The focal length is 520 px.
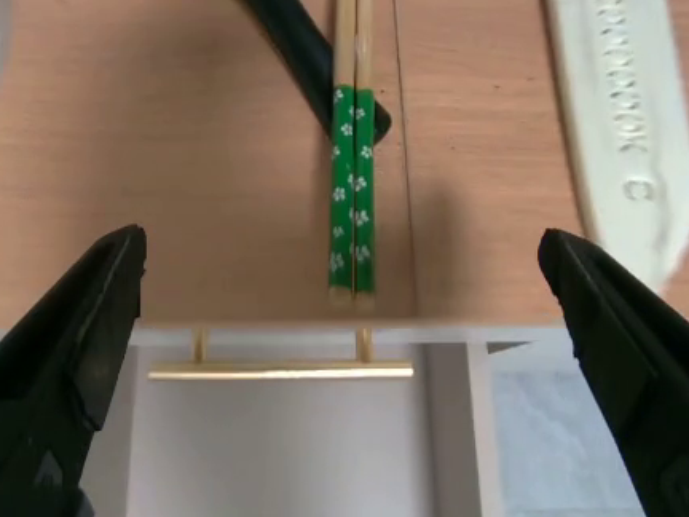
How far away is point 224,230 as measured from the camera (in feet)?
0.63

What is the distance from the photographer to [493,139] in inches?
8.18

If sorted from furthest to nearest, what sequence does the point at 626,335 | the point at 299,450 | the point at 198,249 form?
the point at 299,450, the point at 198,249, the point at 626,335

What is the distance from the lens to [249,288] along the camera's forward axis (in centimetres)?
18.7

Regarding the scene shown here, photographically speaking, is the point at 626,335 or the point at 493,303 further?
the point at 493,303

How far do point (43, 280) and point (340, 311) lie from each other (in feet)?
0.35

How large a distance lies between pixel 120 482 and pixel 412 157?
46.2 cm

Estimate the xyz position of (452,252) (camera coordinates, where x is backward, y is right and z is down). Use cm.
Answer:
(-19.6, 3.9, -0.2)

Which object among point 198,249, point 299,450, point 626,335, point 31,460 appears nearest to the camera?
point 31,460

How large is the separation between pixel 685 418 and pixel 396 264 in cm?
12.1

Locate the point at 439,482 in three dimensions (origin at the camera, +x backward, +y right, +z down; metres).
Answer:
(-0.534, 0.095, 0.226)

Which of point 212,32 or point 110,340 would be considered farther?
point 212,32

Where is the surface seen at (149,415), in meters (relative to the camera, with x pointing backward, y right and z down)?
(-0.531, -0.204, 0.164)

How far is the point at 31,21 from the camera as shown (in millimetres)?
218

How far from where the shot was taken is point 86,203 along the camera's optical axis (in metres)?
0.19

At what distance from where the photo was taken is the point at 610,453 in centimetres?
94.4

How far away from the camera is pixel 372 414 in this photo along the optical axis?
0.55 m

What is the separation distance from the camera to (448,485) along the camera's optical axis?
505mm

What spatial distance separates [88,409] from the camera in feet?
0.28

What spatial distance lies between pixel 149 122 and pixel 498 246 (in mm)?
146

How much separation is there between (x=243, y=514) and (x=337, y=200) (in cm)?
44.5

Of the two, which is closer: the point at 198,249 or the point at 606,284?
the point at 606,284

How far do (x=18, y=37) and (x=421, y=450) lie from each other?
19.35 inches
